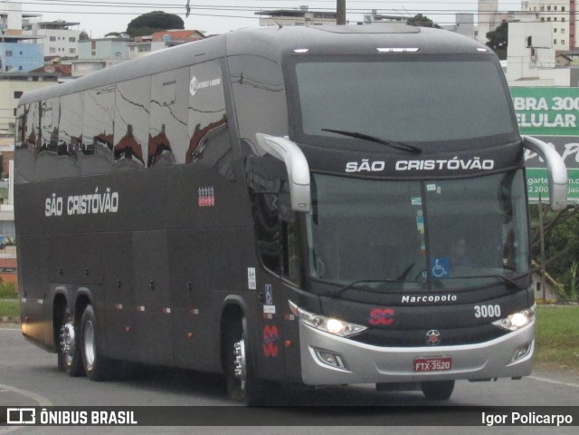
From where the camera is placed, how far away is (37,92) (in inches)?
934

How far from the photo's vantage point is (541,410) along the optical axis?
14789 millimetres

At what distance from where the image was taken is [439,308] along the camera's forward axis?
14.1m

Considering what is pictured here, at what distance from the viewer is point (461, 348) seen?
46.2 ft

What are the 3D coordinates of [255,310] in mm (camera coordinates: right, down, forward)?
(-344, 939, 15180)

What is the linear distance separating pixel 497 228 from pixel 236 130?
2.98m

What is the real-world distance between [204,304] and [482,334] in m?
3.79

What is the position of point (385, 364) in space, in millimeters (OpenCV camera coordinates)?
(895, 1365, 13914)

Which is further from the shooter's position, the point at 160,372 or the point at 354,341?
the point at 160,372

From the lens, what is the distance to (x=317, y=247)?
1410cm

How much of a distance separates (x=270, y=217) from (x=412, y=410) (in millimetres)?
2378

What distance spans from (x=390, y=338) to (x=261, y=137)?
7.82 ft

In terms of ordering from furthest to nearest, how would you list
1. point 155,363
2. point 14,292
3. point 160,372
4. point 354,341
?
point 14,292 > point 160,372 > point 155,363 > point 354,341

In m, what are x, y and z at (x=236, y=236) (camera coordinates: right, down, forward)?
(-0.55, 0.19, 15.67)

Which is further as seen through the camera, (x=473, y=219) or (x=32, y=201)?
(x=32, y=201)

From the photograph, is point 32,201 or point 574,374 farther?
point 32,201

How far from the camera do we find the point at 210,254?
1656cm

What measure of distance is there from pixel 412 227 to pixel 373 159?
0.74 metres

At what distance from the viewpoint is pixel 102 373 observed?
20859 millimetres

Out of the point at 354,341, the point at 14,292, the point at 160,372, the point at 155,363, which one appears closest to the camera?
the point at 354,341

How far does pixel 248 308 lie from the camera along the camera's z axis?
15398 millimetres

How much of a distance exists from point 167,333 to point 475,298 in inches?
201

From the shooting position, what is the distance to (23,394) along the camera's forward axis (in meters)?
18.0
